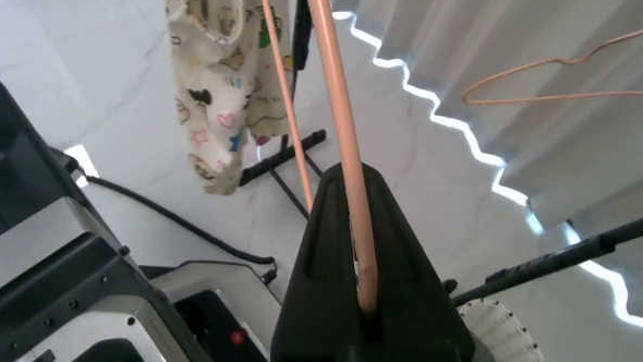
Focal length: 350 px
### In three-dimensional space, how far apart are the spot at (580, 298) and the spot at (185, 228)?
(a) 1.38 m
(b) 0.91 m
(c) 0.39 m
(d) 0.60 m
a

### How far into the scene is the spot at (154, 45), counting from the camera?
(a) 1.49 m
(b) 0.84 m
a

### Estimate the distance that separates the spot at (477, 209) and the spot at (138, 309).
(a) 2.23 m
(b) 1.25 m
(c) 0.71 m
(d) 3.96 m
b

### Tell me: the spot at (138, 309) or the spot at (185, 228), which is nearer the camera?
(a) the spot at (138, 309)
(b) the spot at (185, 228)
a

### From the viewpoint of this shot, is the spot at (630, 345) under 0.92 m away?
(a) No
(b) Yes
a

